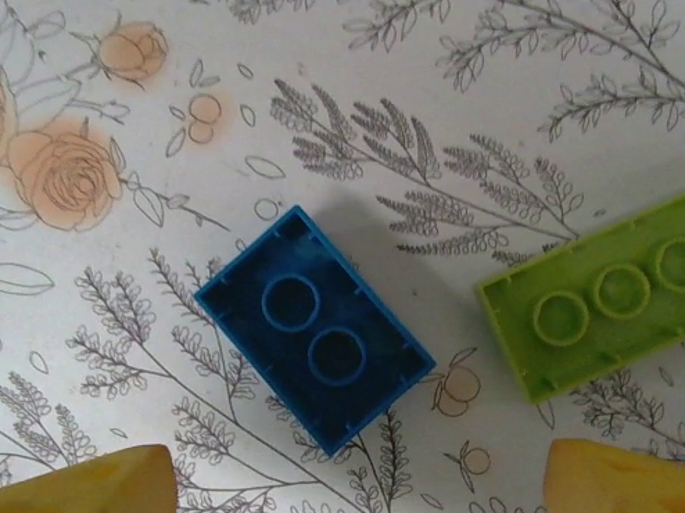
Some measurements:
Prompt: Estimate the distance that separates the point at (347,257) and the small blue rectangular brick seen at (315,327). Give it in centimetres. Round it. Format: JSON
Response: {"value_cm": 2}

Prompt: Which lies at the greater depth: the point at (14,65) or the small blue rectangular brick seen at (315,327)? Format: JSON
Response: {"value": "point at (14,65)"}

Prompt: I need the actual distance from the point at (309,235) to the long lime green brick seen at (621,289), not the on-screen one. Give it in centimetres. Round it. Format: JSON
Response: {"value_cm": 8}

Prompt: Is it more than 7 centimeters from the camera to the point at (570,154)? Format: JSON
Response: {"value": true}

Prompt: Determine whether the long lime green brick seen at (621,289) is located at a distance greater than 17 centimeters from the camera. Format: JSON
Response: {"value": false}

